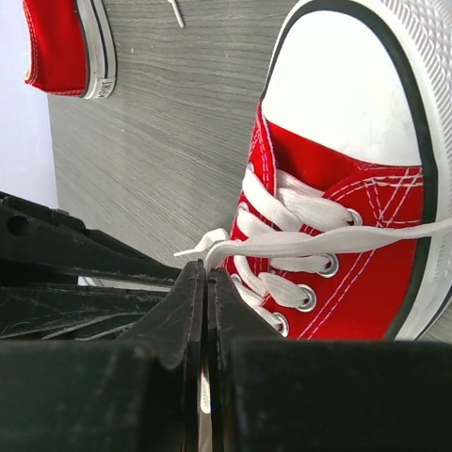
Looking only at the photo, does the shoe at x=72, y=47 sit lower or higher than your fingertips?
The shoe at x=72, y=47 is higher in the photo.
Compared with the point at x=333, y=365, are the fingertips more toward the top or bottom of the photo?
The fingertips are closer to the top edge than the point at x=333, y=365.
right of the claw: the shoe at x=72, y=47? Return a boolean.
false
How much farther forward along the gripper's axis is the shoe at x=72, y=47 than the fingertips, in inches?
9.5 inches or so.
